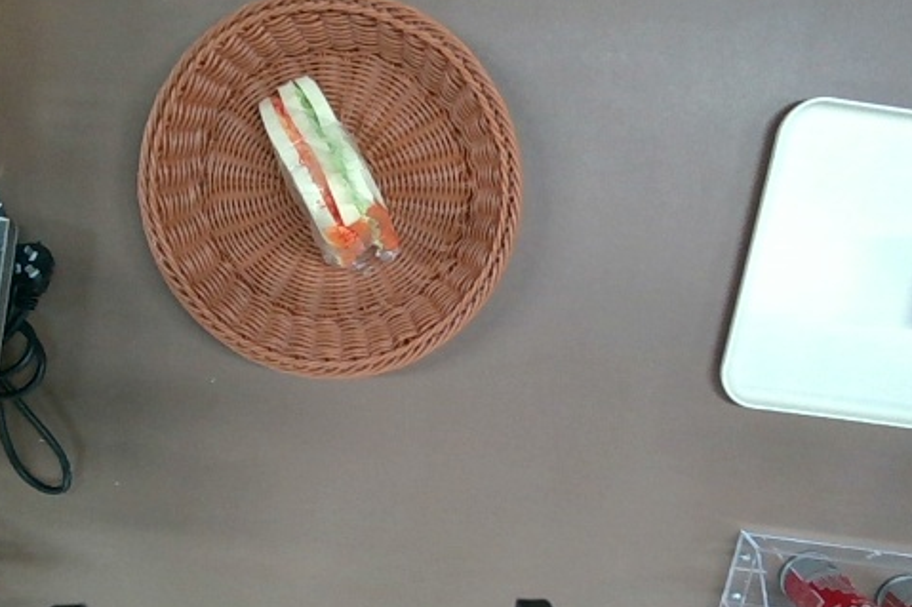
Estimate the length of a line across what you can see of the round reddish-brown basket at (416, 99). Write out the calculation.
Real span ~ 28.9 cm
Opposite edges: (139, 182), (520, 182)
Span in the image = 520 - 139 = 381 px
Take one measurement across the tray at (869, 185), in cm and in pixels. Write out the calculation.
Real span ~ 26.5 cm
Opposite edges: (863, 420), (903, 110)
Span in the image = sqrt((903 - 863)**2 + (420 - 110)**2) = 313 px
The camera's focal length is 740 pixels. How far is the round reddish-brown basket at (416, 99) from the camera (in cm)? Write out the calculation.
Depth = focal length * real span / span in the image = 740 * 28.9 / 381 = 56.1 cm
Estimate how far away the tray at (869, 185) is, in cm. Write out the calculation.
Depth = focal length * real span / span in the image = 740 * 26.5 / 313 = 62.7 cm
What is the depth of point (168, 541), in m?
0.69
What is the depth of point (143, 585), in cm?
70.1
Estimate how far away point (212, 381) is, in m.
0.65
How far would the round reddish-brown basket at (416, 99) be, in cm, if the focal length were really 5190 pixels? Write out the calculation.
Depth = focal length * real span / span in the image = 5190 * 28.9 / 381 = 393.7 cm
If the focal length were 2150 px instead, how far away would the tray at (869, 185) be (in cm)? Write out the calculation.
Depth = focal length * real span / span in the image = 2150 * 26.5 / 313 = 182.0 cm
